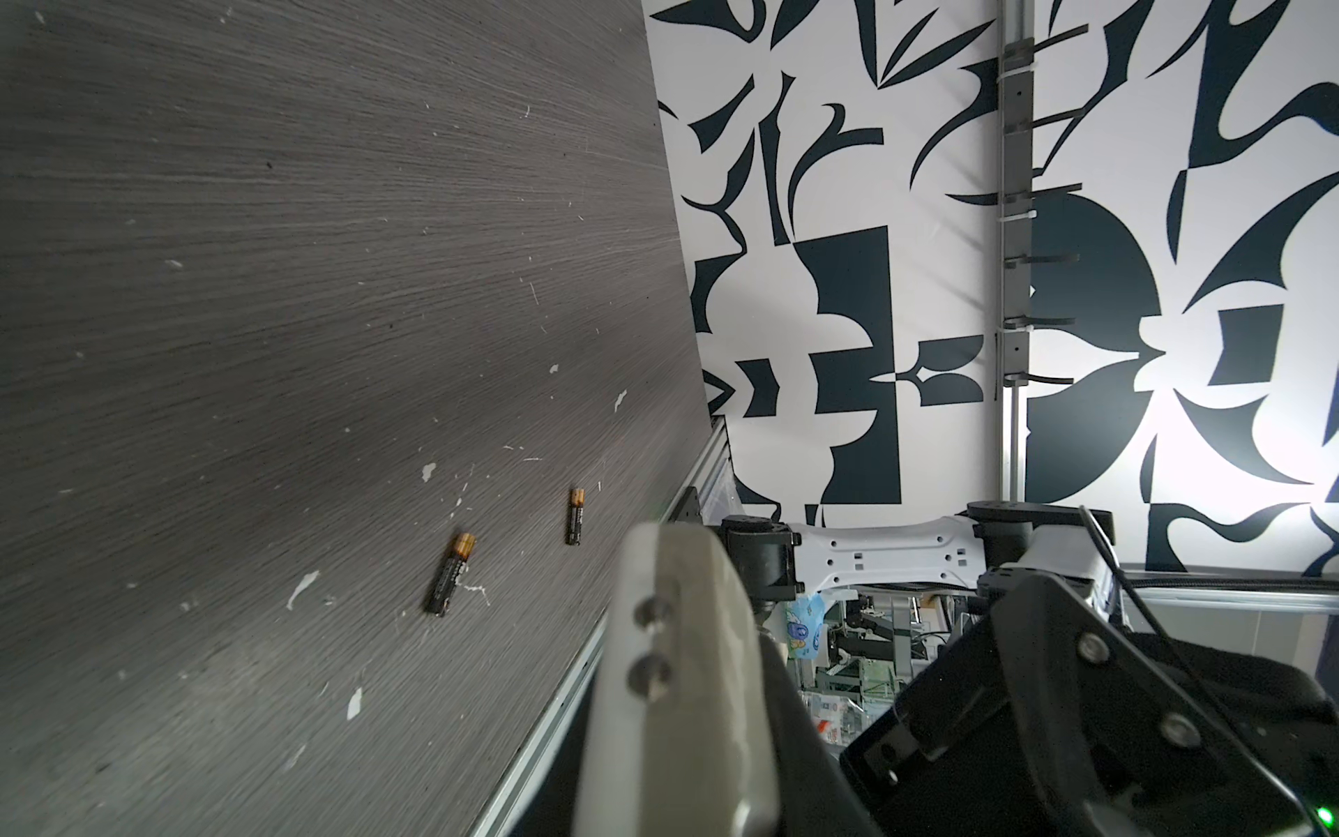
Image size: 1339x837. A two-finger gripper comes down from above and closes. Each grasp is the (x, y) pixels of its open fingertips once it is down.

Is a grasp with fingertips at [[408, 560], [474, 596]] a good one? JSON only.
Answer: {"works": true}

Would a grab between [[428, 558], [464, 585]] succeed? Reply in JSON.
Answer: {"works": true}

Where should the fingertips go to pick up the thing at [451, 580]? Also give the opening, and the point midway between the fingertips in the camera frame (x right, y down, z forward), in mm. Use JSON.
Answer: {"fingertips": [[428, 560], [464, 581]], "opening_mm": 31, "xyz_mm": [-138, 92, 269]}

